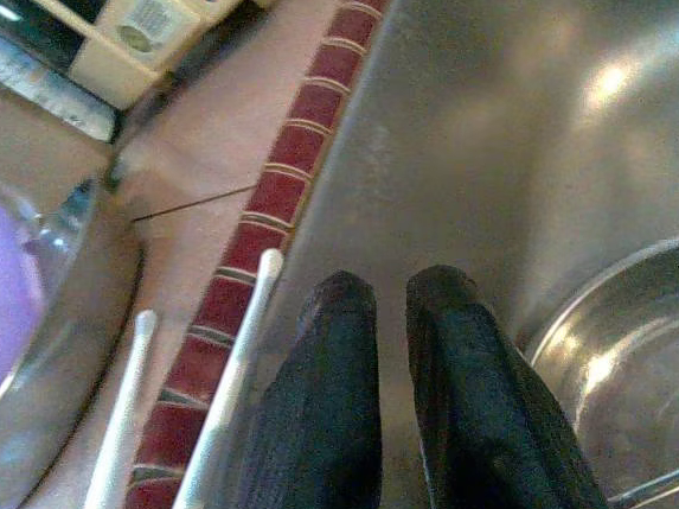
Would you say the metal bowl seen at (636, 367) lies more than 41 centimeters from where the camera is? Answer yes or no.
no
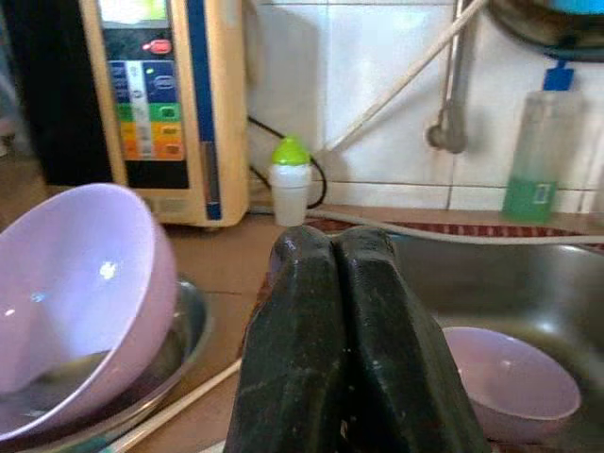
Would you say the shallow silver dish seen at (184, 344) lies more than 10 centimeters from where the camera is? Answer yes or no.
yes
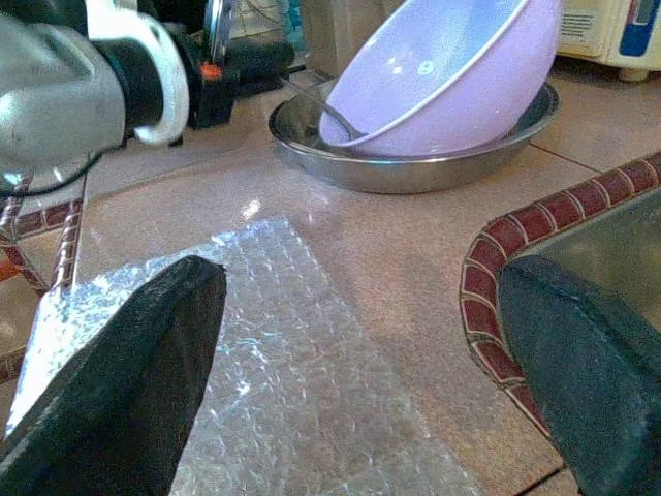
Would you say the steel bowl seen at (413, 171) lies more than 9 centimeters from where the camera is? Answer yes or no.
yes
